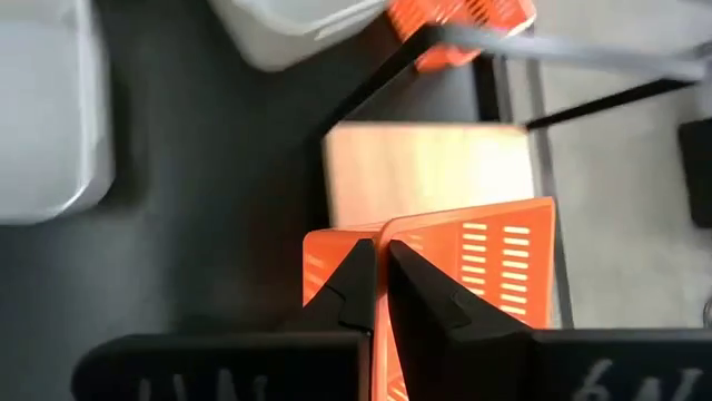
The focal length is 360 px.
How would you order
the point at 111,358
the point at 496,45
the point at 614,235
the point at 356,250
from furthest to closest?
the point at 614,235, the point at 496,45, the point at 356,250, the point at 111,358

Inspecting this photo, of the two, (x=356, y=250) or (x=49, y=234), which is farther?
(x=49, y=234)

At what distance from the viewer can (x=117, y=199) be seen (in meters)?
0.251

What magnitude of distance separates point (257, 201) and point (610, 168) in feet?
6.383

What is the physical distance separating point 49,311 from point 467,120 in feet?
1.248

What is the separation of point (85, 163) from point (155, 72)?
81 millimetres

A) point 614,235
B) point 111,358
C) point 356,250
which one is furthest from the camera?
point 614,235

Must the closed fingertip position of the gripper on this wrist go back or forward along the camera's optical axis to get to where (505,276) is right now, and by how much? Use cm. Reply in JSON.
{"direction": "forward", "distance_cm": 9.1}

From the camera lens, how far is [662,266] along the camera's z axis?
72.53 inches

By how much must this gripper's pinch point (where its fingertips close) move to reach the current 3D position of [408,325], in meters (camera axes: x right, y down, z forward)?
(0.001, 0.008, -0.033)

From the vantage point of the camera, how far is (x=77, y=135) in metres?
0.245

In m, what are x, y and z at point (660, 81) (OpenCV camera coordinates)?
(0.199, -0.078, 0.234)

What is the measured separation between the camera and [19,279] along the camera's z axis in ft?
0.743

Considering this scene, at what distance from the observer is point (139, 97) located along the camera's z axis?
0.262 m

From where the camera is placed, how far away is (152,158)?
0.859 feet

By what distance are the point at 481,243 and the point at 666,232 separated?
2.297 metres

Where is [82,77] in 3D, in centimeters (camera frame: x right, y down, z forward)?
(-19.0, -8.6, 24.9)

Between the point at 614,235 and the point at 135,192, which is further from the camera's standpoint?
the point at 614,235

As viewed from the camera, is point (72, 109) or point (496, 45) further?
point (72, 109)

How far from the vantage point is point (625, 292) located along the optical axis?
170.0 cm

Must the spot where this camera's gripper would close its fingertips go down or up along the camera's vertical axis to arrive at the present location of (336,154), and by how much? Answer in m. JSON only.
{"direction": "up", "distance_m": 0.053}

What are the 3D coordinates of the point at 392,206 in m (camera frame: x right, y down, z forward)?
(0.029, 0.005, 0.286)

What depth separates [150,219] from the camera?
0.845 ft

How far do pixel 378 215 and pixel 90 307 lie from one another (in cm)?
20.8

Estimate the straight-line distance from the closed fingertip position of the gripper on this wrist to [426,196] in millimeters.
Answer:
198

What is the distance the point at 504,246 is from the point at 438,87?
0.724ft

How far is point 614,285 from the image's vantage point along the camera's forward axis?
65.56 inches
